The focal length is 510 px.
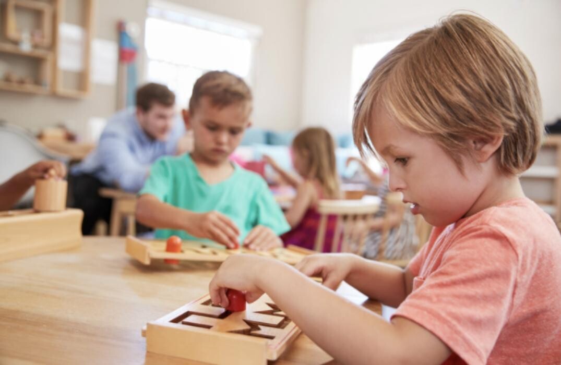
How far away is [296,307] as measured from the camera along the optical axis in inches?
21.4

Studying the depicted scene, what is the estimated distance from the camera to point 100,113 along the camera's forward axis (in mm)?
4875

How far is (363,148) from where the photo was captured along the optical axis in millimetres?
788

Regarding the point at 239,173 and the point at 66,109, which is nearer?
the point at 239,173

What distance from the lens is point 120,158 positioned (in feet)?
9.46

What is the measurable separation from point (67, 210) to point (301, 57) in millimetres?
6276

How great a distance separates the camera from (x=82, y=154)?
3.64 m

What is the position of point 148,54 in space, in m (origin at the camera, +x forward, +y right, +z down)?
(5.37, -1.39, -1.35)

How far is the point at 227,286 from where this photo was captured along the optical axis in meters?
0.63

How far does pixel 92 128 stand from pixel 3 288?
388cm

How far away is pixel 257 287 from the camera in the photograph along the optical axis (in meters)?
0.60

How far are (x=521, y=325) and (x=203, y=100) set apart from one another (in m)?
1.07

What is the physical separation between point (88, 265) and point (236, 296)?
1.52 feet

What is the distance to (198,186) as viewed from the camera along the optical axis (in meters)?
1.49

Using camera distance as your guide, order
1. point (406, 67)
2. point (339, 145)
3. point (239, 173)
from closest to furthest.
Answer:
point (406, 67) < point (239, 173) < point (339, 145)

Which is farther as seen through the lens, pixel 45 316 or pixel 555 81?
pixel 555 81

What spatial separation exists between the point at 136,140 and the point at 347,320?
2.89 m

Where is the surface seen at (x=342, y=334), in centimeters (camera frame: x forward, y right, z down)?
(52, 6, 15)

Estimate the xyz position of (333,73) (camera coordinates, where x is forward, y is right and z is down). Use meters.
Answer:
(6.83, 0.71, -1.47)

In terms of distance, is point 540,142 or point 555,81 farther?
point 555,81

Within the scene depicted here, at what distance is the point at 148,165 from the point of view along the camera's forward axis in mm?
3199

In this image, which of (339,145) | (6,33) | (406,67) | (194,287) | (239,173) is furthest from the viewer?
(339,145)
